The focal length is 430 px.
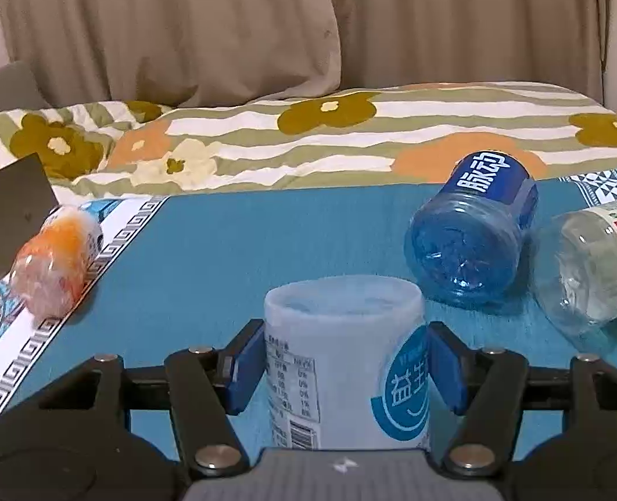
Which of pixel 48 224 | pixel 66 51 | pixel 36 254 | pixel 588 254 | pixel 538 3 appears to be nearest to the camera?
pixel 588 254

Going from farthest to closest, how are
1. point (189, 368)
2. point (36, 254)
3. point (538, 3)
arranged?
point (538, 3) → point (36, 254) → point (189, 368)

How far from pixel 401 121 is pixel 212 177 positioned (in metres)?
0.446

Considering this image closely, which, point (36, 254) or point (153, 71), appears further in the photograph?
point (153, 71)

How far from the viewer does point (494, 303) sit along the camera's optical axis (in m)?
0.228

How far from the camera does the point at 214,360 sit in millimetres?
105

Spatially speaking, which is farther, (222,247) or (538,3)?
(538,3)

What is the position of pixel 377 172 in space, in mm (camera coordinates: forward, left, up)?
(784, -128, 144)

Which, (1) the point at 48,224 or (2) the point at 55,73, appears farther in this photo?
(2) the point at 55,73

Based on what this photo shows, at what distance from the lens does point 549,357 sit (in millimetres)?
190

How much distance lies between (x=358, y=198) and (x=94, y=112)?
1.337 meters

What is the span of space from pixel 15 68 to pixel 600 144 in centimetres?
186.8

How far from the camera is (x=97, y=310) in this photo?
0.294m

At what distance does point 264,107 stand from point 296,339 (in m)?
1.130

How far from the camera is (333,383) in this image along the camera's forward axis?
0.110m

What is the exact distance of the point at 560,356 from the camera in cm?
18.7

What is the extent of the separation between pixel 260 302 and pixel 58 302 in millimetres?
151

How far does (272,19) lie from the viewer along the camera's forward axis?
121.7cm

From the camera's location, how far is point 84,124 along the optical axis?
128.5cm

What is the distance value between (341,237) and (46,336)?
23.6 cm

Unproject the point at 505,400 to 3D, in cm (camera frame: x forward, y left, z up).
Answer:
(7.1, -3.6, -2.8)

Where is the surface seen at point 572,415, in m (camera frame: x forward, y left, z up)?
(0.064, -0.047, -0.031)

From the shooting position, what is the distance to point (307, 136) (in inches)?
38.63
